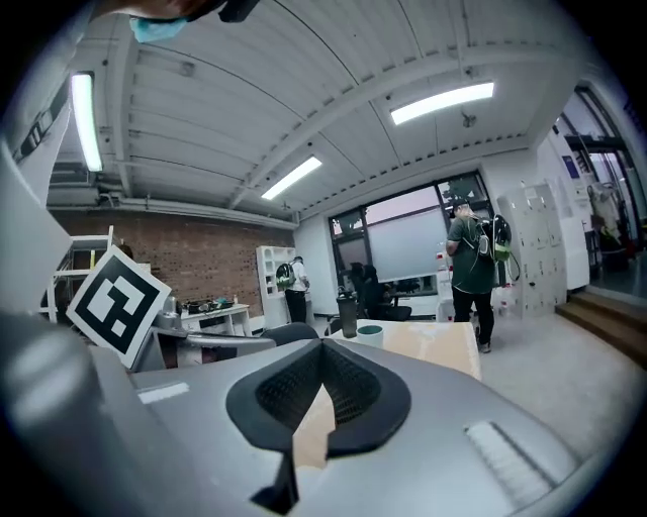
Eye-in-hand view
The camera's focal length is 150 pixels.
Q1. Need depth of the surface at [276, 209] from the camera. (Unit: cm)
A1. 372.8 centimetres

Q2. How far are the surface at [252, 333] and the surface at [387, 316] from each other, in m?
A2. 2.717 metres

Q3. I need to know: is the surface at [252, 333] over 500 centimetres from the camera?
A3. no

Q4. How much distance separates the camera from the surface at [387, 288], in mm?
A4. 3213 millimetres

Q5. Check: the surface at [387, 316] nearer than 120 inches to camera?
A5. yes

